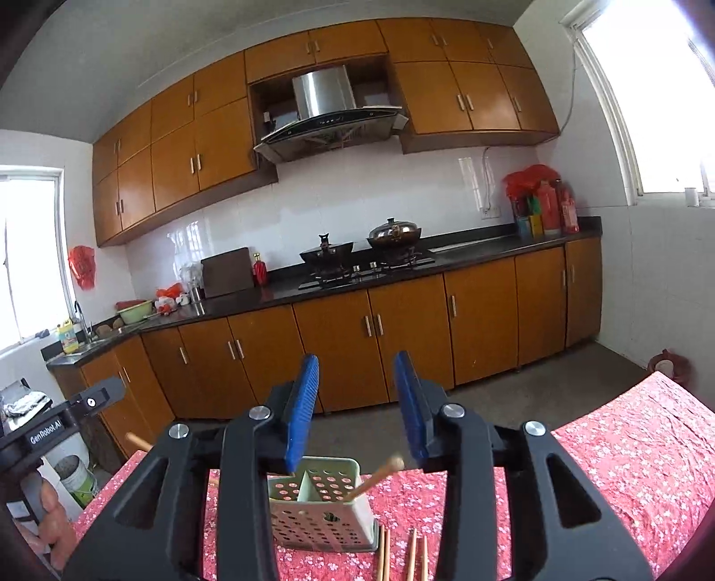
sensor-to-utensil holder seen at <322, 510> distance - 20 cm
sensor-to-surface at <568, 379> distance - 121 cm
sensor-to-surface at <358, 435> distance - 135 cm
